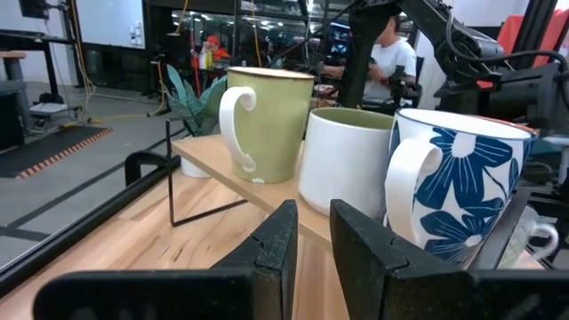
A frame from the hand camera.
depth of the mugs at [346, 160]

That's 24cm.

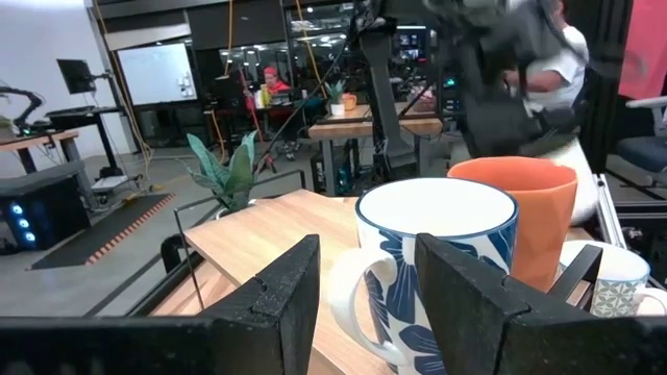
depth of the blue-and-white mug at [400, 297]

That's 16cm.

